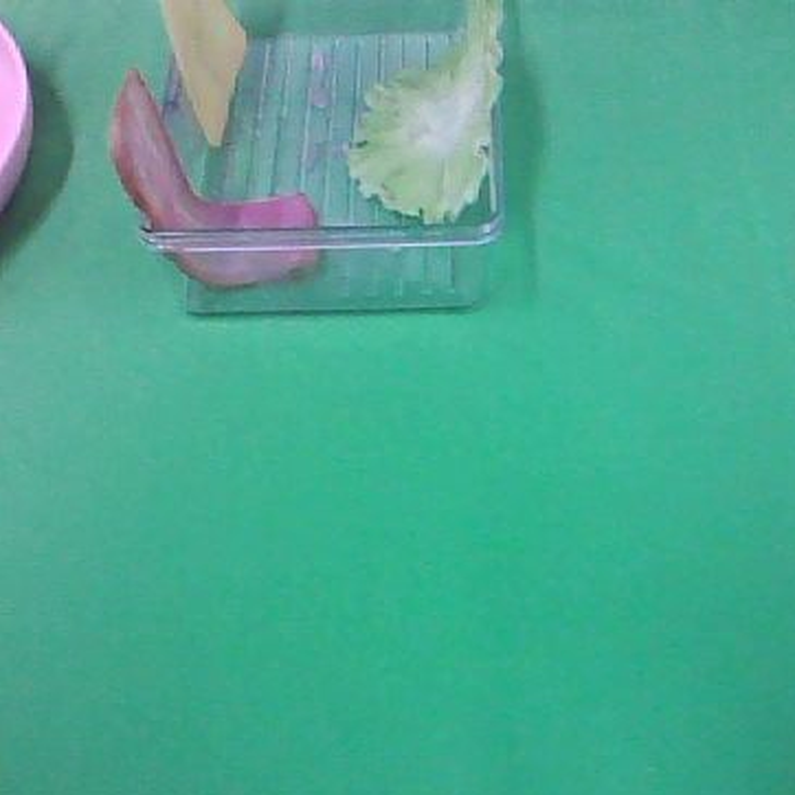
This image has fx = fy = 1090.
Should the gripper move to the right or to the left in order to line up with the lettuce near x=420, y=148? right
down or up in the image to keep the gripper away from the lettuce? down
